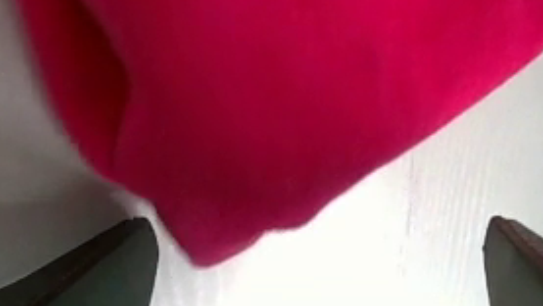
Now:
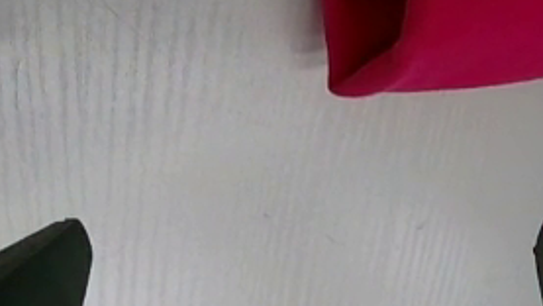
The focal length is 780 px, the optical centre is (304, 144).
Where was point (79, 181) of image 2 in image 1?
out of view
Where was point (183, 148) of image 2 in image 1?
out of view
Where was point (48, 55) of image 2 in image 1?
out of view
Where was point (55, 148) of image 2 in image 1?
out of view
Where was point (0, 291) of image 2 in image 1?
on the gripper
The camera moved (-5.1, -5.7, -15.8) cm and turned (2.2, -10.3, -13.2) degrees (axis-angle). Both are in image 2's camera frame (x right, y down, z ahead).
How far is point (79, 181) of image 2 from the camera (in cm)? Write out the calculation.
Match in image 1: out of view, so can't triangulate
Depth by eye ≈ 22.1 cm
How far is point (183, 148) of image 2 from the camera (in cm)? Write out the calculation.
Match in image 1: out of view, so can't triangulate
Depth by eye ≈ 22.9 cm
